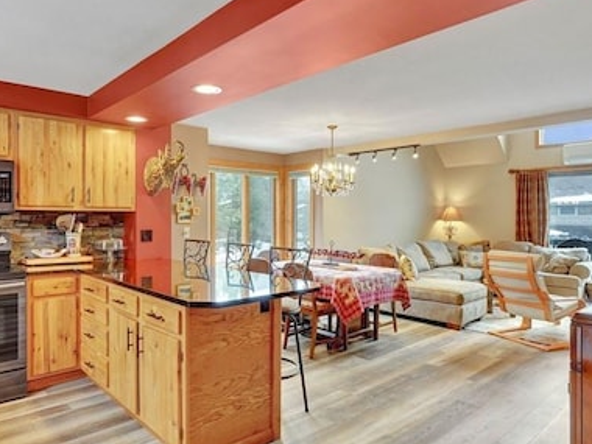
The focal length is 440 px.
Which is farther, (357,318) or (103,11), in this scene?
(357,318)

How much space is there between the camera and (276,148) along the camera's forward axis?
7.10m

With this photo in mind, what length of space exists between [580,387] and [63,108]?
3802mm

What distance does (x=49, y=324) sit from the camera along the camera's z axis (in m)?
3.22

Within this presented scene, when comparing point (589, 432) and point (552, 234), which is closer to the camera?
point (589, 432)

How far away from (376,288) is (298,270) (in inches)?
44.7

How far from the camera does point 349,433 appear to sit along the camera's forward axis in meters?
2.76

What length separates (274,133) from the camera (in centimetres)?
574

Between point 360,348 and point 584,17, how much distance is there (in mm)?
3220

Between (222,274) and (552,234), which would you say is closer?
(222,274)

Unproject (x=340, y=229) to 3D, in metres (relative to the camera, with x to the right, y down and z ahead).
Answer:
(0.68, 0.12, 7.13)

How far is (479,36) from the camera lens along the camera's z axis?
270cm

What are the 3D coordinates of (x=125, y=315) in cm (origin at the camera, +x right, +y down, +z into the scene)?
(-109, 59, 273)

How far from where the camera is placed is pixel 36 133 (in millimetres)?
3343

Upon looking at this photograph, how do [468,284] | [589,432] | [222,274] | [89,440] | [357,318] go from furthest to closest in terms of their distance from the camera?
[468,284]
[357,318]
[222,274]
[89,440]
[589,432]

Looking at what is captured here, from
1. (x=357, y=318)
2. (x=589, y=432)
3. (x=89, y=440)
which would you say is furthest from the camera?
(x=357, y=318)

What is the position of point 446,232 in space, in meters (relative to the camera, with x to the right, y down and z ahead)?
(2.88, 0.21, 8.76)

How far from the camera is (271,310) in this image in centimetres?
258

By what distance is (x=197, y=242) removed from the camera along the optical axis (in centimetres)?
409

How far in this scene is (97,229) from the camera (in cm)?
398

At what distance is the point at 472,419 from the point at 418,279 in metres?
3.24

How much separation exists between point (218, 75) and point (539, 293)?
397 cm

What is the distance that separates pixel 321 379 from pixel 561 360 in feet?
7.62
